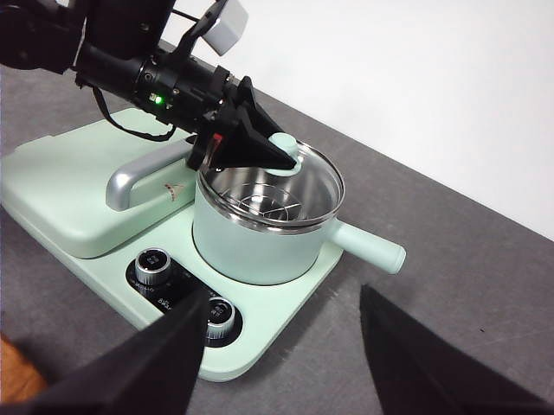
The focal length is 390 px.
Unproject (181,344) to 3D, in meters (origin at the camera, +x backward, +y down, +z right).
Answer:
(-0.095, 0.034, -0.025)

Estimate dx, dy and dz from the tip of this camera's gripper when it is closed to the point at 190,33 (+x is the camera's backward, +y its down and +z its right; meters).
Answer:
(-0.196, -0.171, -0.077)

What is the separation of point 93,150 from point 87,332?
0.210 meters

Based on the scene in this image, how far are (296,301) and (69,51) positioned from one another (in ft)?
0.998

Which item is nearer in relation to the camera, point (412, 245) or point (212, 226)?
point (212, 226)

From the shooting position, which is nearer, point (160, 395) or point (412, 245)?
point (160, 395)

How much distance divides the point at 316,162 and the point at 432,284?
0.836 feet

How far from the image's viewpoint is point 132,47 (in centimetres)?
31.1

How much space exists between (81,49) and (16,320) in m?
0.273

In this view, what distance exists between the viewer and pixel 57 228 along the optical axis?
381 millimetres

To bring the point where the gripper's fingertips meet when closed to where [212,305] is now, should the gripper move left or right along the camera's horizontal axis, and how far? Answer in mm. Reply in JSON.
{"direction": "left", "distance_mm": 68}

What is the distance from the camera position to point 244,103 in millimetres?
387

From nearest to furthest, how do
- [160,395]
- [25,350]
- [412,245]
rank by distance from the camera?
[160,395] → [25,350] → [412,245]

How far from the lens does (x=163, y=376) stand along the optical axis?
0.087 m

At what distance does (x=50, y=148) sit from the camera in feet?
1.496

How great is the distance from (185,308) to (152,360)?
2.4 cm

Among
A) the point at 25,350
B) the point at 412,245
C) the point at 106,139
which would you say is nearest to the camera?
the point at 25,350

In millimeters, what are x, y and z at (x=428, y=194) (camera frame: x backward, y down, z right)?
(-712, -20, 262)

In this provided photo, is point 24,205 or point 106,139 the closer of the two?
point 24,205

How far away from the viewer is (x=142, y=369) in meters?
0.077

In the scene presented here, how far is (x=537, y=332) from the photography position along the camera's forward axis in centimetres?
52.3

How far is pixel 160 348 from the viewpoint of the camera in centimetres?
8.4

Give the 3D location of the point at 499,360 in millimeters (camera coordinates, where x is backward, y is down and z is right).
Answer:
(-476, 189, 263)

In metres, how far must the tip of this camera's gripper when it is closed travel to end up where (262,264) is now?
0.270

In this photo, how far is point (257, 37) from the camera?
2.712ft

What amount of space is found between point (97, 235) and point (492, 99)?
0.627 m

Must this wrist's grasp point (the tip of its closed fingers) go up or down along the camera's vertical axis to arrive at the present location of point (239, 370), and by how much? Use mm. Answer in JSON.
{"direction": "down", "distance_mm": 118}
